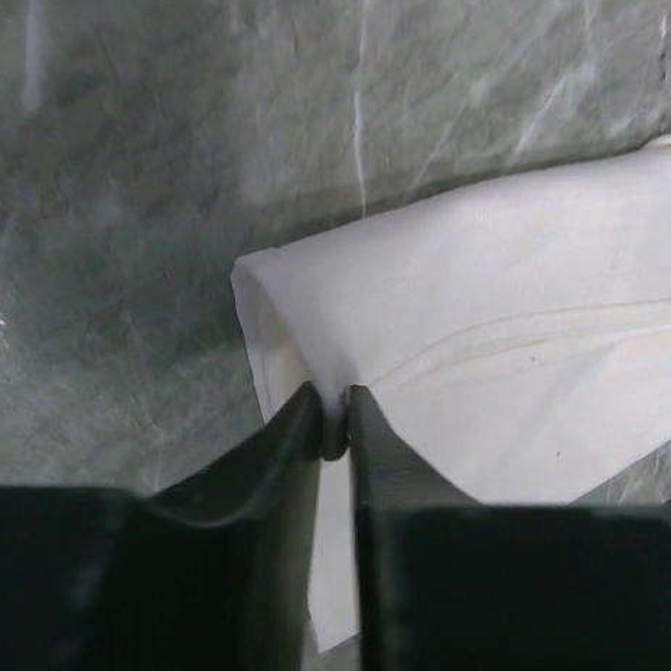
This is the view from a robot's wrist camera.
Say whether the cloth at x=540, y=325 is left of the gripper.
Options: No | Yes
No
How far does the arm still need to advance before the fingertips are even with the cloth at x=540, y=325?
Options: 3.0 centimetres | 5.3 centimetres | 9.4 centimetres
5.3 centimetres
